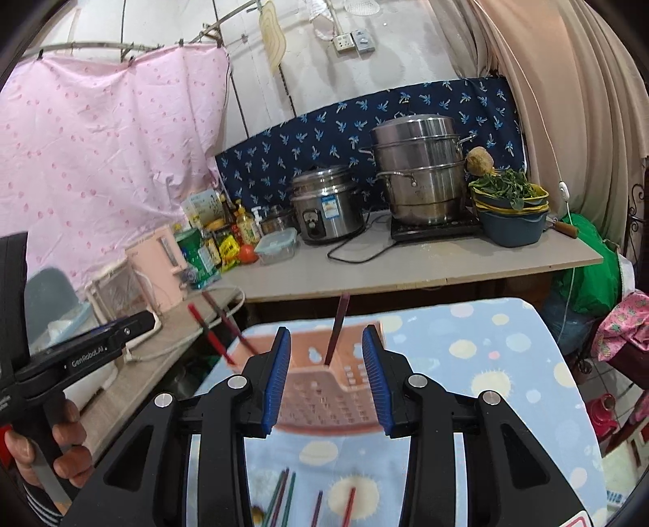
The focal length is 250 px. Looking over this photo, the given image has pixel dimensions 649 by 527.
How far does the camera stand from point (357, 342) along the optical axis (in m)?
0.293

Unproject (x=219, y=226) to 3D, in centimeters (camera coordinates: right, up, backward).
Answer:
(-50.0, 21.5, -109.0)

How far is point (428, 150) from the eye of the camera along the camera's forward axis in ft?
1.909

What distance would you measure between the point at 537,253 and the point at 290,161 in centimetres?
103.8

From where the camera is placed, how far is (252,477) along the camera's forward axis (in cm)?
25.0

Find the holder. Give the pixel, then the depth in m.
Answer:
(325,389), 0.251 m

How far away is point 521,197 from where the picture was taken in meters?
0.454

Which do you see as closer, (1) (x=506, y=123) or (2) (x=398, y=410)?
(2) (x=398, y=410)

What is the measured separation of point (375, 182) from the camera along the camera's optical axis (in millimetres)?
1031

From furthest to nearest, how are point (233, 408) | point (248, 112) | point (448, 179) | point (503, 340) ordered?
point (248, 112) > point (448, 179) > point (503, 340) > point (233, 408)

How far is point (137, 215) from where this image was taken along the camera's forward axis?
73.2cm

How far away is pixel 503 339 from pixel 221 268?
3.204 ft

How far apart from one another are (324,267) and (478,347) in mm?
482

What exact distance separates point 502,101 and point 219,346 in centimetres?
119.7

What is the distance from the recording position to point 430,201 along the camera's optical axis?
2.131ft

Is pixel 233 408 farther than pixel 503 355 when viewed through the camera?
No

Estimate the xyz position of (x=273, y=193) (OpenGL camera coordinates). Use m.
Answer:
(-0.265, 0.395, -1.198)

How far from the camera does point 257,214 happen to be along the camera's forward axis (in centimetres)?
117.6
